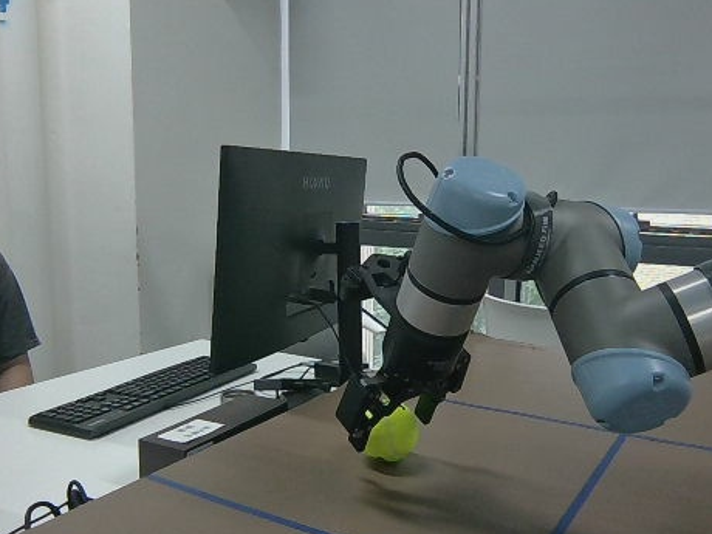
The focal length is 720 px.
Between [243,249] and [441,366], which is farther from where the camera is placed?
[243,249]

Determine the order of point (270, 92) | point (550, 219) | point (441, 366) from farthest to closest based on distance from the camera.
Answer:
1. point (270, 92)
2. point (441, 366)
3. point (550, 219)

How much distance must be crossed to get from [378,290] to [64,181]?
1.99 metres

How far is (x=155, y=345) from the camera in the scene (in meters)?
2.39

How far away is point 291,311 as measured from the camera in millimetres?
1177

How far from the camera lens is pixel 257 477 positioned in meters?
0.74

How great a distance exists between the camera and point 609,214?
613 mm

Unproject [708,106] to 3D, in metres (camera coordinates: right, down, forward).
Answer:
(1.096, -0.502, 2.206)

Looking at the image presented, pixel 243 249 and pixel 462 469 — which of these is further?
pixel 243 249

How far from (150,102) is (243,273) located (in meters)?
1.49

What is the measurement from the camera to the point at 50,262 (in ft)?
8.15

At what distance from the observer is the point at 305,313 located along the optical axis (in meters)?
1.22

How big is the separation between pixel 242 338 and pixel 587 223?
1.948 feet

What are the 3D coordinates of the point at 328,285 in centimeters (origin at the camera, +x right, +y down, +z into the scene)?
(-4.8, 3.3, 128.9)

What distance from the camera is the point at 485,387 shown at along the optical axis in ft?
3.46

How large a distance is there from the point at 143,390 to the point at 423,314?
2.696ft

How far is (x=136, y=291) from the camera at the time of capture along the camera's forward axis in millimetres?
2321

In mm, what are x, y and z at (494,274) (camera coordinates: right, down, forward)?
(118, 7, 605)

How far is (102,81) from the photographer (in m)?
2.30

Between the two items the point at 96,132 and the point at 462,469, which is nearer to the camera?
the point at 462,469

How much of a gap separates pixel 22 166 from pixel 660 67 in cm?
207.0

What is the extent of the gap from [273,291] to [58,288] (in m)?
1.63

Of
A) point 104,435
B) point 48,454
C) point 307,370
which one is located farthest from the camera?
point 307,370
